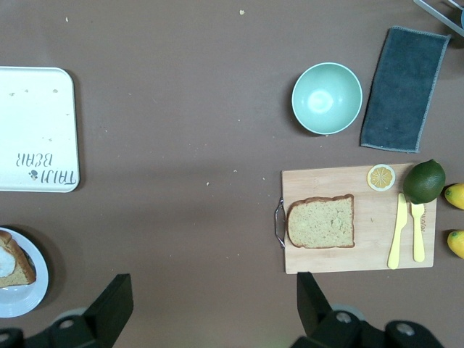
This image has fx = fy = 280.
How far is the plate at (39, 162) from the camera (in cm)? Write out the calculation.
Real size ≈ 26.7 cm
Edge pixels: (39, 67), (39, 191)
Size in pixels = 191 - 67 = 124 px
Depth = focal length · real size / size in pixels = 280 · 26.7 / 124 = 60.3 cm
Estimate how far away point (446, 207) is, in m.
0.60
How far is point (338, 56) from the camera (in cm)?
56.1
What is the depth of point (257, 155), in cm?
59.9
